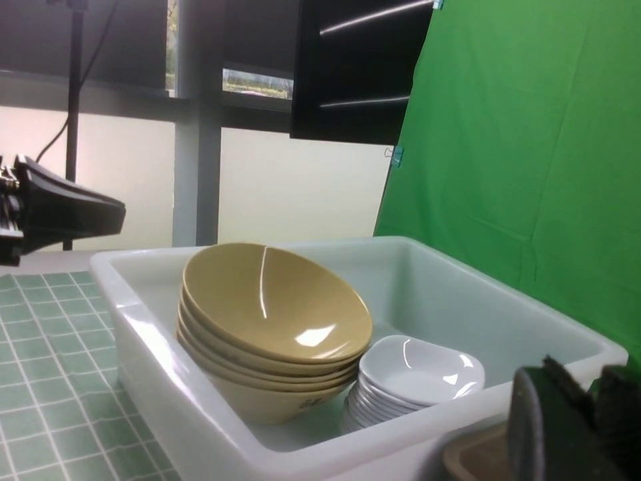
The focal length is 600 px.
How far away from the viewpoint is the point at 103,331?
32.43 inches

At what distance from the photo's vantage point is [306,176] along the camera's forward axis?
1890 mm

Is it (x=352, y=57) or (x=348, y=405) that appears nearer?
(x=348, y=405)

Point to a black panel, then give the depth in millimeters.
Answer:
[358,71], 1244 millimeters

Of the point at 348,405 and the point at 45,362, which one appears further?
the point at 45,362

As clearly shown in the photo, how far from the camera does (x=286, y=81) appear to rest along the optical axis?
143.7 cm

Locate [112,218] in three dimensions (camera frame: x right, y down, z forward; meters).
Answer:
(-0.156, -0.017, 0.468)

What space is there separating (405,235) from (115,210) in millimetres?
651

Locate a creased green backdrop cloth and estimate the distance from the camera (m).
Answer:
(581, 167), 0.764 m

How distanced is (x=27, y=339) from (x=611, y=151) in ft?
2.48

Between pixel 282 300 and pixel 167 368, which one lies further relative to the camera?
pixel 282 300

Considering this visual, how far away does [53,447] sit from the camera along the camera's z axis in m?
0.60

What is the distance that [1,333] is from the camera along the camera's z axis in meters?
0.77

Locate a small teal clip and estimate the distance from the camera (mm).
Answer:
(395, 155), 1066 mm

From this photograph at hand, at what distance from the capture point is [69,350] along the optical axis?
766 mm

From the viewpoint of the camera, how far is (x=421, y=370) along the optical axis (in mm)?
656

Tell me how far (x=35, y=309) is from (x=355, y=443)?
564mm

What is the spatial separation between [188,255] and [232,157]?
999 millimetres

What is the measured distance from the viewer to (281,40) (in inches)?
54.95

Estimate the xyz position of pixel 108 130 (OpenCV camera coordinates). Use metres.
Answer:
(-0.471, -0.245, 1.389)
